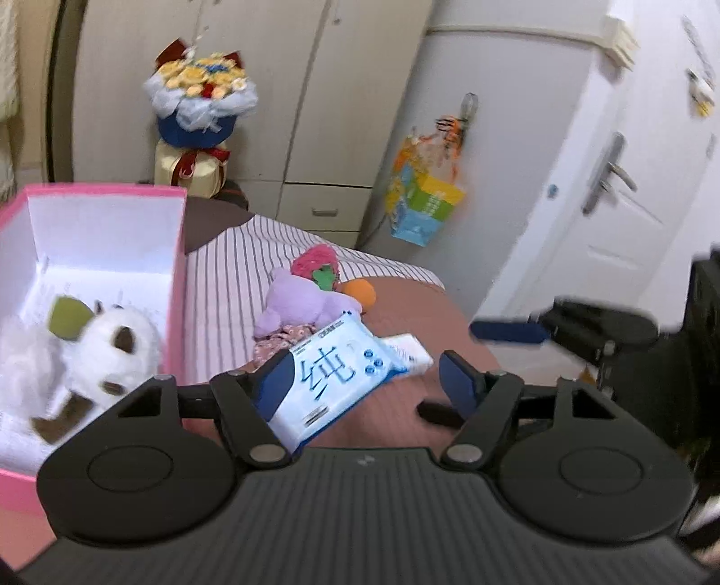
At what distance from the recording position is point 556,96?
1.806 feet

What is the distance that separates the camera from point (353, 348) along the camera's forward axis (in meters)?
0.286

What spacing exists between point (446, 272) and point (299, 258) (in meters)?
0.589

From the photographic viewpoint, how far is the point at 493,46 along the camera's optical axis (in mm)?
696

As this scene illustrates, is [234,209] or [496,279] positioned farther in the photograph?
[496,279]

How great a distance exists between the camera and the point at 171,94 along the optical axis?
20.60 inches

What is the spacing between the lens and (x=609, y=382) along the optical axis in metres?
0.133

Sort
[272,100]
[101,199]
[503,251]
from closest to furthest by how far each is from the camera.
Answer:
[101,199] < [503,251] < [272,100]

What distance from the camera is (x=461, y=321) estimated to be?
18.30 inches

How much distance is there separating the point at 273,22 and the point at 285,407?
95.9 centimetres

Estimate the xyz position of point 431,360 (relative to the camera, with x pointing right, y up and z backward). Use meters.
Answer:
(0.073, -0.088, -0.344)

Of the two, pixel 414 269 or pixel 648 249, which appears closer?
pixel 414 269

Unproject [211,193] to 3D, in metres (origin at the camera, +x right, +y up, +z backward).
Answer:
(-0.385, 0.213, -0.777)

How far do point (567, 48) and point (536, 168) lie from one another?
29.9cm

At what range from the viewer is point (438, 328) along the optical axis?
0.431 metres

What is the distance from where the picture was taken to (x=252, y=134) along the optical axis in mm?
916

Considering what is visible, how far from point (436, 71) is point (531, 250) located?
2.182 ft

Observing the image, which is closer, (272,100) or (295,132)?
(272,100)

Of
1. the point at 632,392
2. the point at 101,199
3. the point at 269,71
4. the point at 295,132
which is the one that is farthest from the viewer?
the point at 295,132

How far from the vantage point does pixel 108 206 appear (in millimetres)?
268

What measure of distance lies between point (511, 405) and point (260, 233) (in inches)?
19.22

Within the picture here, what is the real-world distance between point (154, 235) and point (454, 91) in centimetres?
89.3

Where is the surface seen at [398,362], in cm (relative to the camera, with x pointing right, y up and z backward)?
(3.1, -7.4, -28.8)
